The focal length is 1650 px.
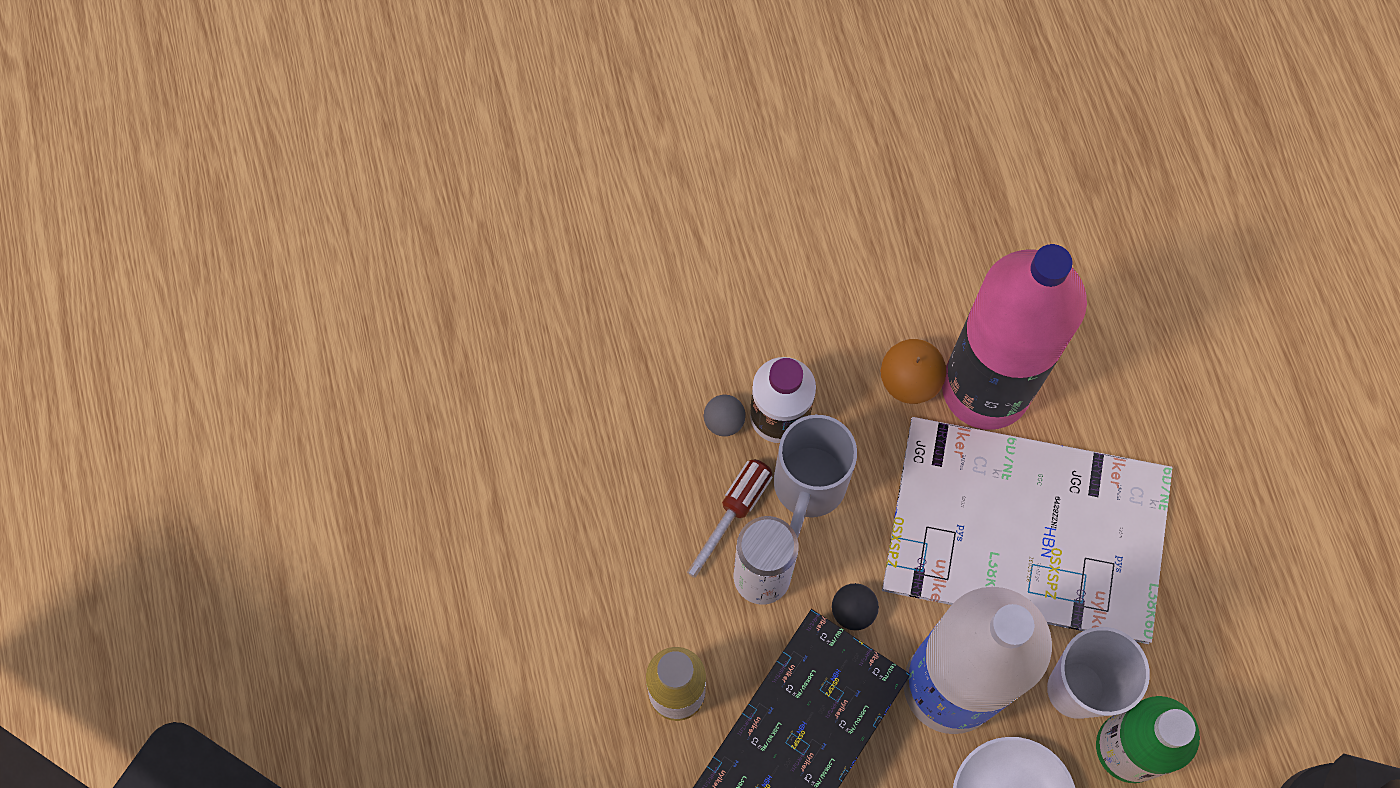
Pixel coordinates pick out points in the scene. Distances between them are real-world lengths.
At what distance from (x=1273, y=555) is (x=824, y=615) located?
425 millimetres

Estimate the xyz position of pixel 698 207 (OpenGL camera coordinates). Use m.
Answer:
(-0.002, 0.187, -1.656)

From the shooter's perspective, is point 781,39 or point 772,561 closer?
point 772,561

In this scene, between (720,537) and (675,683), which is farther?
(720,537)

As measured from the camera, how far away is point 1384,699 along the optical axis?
1505mm

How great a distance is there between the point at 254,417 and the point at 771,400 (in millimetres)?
501

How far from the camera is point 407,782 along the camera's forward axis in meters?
1.480

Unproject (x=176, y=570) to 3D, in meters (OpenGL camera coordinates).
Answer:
(-0.488, -0.164, -1.539)

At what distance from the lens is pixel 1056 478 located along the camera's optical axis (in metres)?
1.558

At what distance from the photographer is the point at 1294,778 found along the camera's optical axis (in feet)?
4.789

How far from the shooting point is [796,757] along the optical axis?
1422 millimetres

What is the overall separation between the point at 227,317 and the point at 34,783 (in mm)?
533

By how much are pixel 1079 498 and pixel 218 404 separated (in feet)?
2.708

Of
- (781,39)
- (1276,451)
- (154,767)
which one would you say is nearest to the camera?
(154,767)

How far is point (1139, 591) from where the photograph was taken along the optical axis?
5.002ft

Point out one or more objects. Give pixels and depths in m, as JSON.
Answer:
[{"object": "bottle", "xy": [977, 660], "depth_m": 1.252}]

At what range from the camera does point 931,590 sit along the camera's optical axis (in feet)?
5.002

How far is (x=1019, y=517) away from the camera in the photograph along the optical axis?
154.6 centimetres
